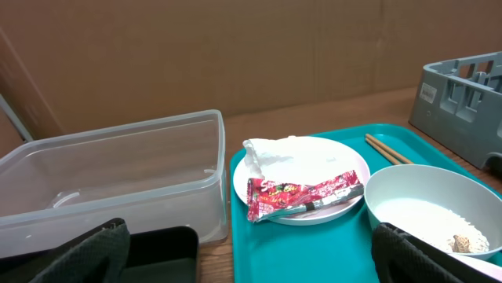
How far forward, along the gripper's axis, is the white bowl located at column 426, row 183 from the tips of the jaws, in meters? 0.165
Tell the distance of the fingers tips to the red wrapper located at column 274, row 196. In meters, please. 0.205
Must the end effector translate rightward to align with the white bowl located at column 426, row 183? Yes.
side-to-side offset of the plate located at column 351, row 161 from fingertips
In meters, please. right 0.143
